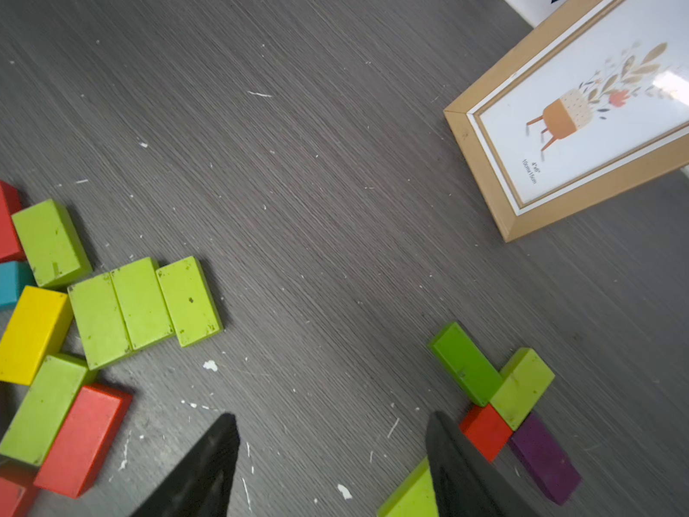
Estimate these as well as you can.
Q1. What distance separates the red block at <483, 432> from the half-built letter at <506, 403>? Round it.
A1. 3 centimeters

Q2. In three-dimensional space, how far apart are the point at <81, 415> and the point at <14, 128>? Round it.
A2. 24 centimeters

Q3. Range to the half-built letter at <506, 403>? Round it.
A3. 23 centimeters

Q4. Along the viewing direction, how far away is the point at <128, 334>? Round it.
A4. 21 centimeters

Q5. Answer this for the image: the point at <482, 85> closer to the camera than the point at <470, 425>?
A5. no

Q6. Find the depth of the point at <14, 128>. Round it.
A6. 25 centimeters

